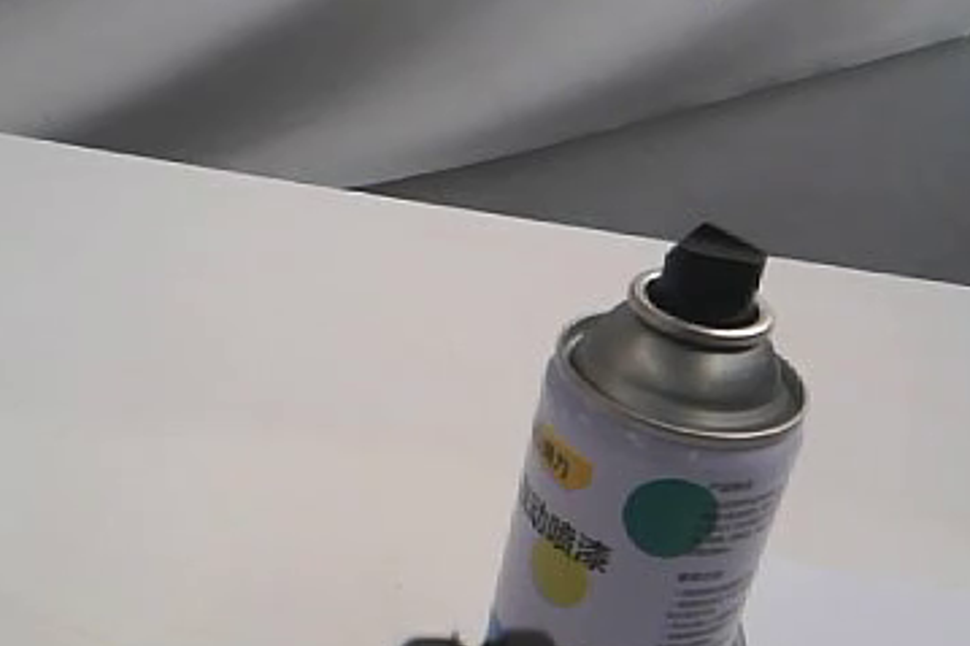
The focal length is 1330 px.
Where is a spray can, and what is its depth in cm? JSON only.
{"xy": [668, 423], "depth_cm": 23.1}
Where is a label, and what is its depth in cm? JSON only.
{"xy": [639, 531], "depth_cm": 23.8}
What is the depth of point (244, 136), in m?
0.840
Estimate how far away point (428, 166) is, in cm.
86.6
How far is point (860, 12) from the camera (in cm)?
85.4
